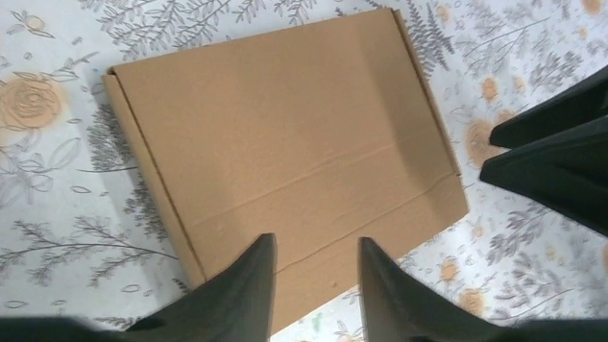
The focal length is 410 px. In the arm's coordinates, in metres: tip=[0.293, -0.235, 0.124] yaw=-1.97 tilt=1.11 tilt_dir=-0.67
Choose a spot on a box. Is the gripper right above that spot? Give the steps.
Box: pixel (281, 122)
Spot straight below the gripper: (228, 251)
Error right in the image: about 0.019 m
Error up in the image: about 0.074 m
Image right, in the arm's axes = (cos(yaw), sin(yaw)) = (cos(-1.97), sin(-1.97)) = (-0.389, -0.921)
Image up, in the arm's axes = (-sin(yaw), cos(yaw)) = (0.921, -0.389)
Move = error right * image right + error up * image up = 0.019 * (-0.389, -0.921) + 0.074 * (0.921, -0.389) = (0.061, -0.046) m
Goal = tip + move = (0.293, -0.235) + (0.061, -0.046) = (0.354, -0.281) m
Length of the move = sqrt(0.061^2 + (-0.046)^2) = 0.076 m
Lined up (within 0.02 m)? 0.076 >= 0.02, so no
